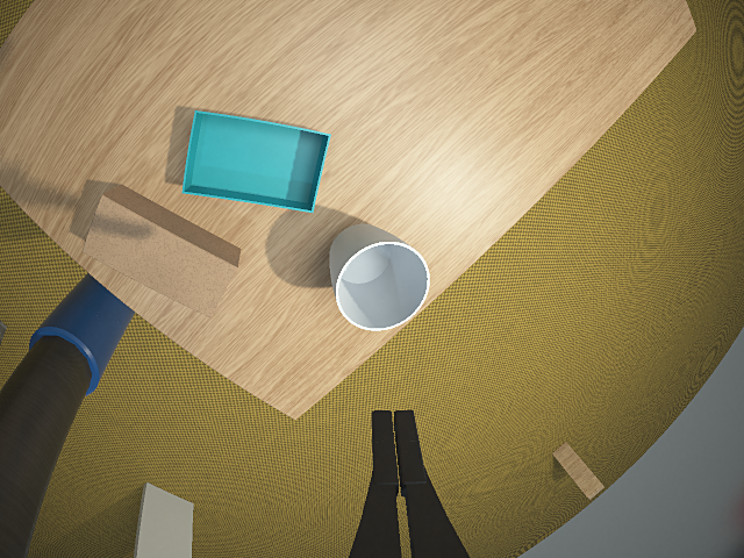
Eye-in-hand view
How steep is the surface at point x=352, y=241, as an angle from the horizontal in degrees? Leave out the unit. 85
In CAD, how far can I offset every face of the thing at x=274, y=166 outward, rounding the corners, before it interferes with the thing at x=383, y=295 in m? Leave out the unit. 0.03
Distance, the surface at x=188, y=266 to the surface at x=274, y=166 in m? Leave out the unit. 0.11
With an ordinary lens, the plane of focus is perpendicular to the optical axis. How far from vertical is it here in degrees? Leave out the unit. 61
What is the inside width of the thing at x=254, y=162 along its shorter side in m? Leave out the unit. 0.06
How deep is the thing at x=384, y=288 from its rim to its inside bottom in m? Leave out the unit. 0.07
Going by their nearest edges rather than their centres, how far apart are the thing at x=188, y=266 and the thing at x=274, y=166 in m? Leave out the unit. 0.03
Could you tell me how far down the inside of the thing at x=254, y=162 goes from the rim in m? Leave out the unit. 0.03
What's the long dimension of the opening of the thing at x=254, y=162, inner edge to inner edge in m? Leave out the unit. 0.10
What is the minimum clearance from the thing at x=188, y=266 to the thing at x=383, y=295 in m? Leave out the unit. 0.07
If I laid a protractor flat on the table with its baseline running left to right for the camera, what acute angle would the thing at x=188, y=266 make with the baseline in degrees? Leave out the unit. 36
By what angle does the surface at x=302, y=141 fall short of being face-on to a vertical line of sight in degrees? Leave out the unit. 0
